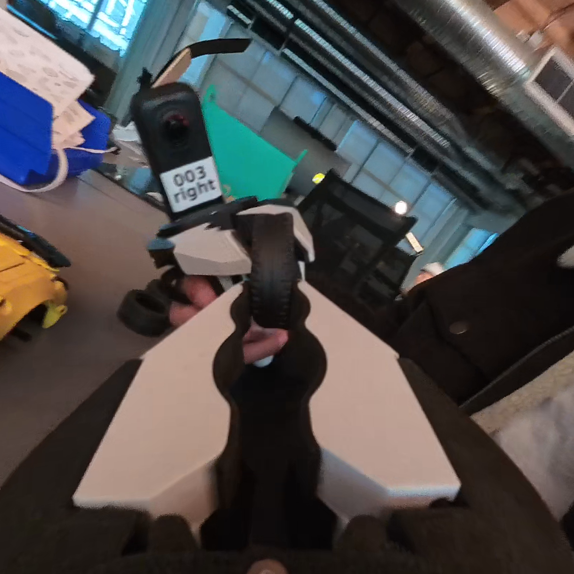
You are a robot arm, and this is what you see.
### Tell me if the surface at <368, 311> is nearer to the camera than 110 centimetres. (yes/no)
Yes

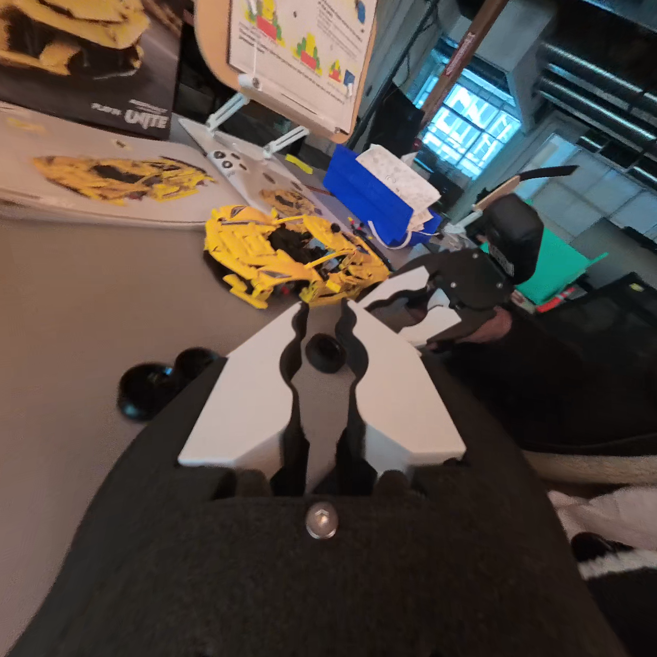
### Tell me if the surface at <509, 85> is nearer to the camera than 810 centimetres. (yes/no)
Yes

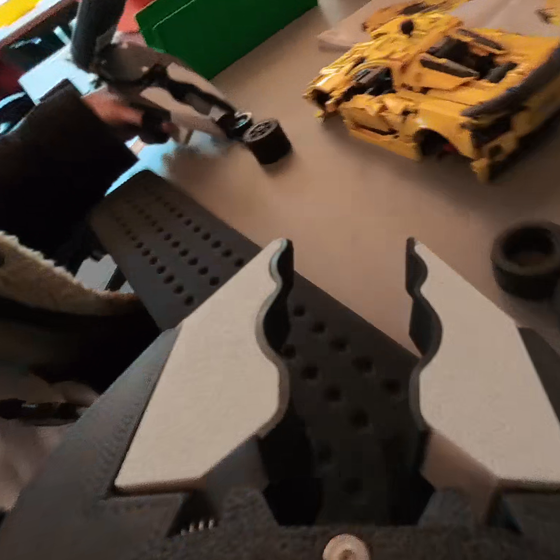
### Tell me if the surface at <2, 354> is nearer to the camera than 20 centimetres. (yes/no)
No

